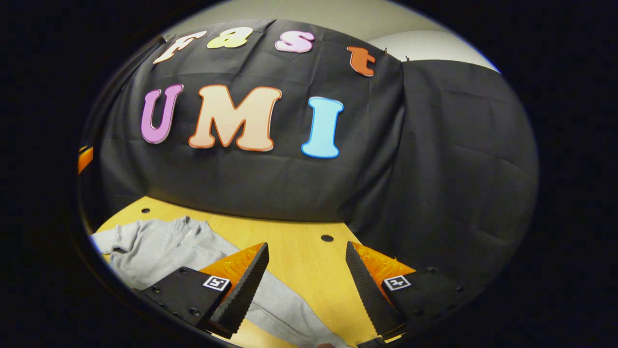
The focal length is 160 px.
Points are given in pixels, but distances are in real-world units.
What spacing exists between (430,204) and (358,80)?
2.720 feet

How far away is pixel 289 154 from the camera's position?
25.63 inches

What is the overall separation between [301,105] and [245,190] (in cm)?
49.6

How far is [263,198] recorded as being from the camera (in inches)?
26.04

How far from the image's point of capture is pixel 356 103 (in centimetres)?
69.8

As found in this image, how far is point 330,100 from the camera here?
0.656 metres

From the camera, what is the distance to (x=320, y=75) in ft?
2.041

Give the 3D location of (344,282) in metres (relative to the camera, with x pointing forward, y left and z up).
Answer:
(0.362, -0.108, -0.362)

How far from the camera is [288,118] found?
62.2cm

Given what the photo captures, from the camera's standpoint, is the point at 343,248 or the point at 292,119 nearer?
the point at 343,248

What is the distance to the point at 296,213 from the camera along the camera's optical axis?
0.708 meters

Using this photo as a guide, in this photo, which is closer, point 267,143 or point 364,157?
point 267,143

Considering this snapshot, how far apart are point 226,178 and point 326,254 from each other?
0.542 m

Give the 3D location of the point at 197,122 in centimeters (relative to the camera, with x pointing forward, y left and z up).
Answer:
(50.9, 49.5, 27.8)

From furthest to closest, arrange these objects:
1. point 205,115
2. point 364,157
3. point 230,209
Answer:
1. point 364,157
2. point 230,209
3. point 205,115

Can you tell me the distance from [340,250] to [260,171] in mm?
491

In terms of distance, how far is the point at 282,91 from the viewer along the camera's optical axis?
59.2 centimetres
